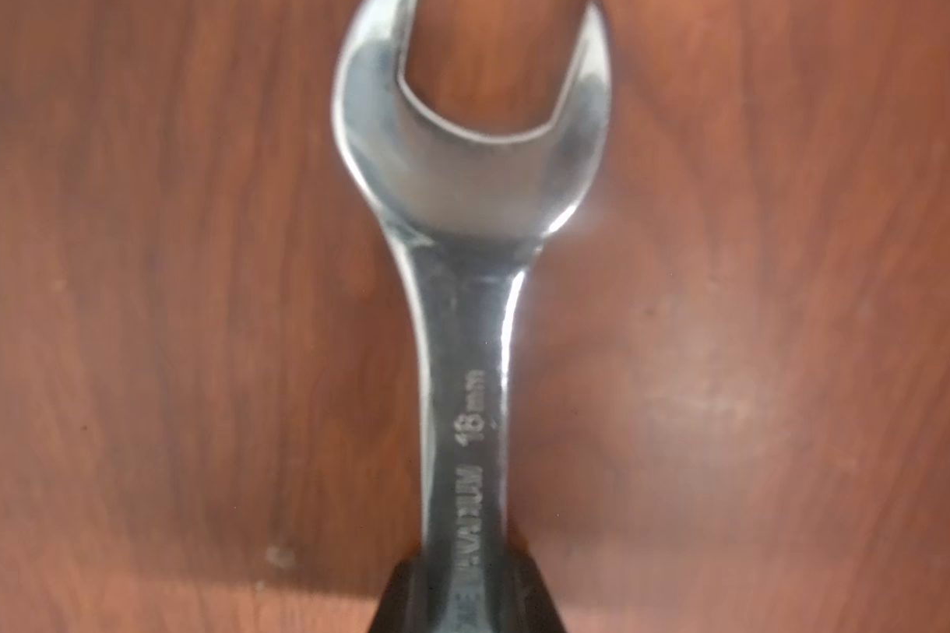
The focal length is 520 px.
To aim directly at the wrench at 471,196, the end effector must shift, in its own camera frame, up.
